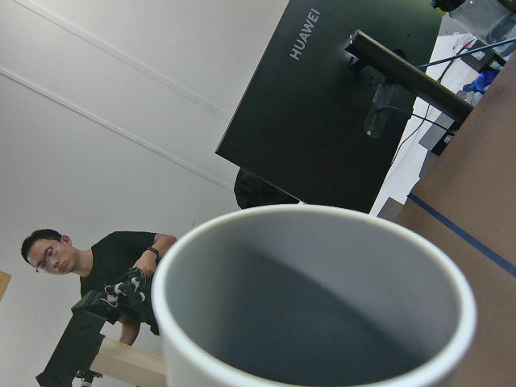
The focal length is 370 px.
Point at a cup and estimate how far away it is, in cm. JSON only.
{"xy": [285, 294], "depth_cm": 14.9}
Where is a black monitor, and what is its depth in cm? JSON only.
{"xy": [296, 132], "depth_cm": 65.1}
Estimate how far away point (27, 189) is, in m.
2.469
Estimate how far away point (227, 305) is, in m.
0.138
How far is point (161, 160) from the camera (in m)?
2.551
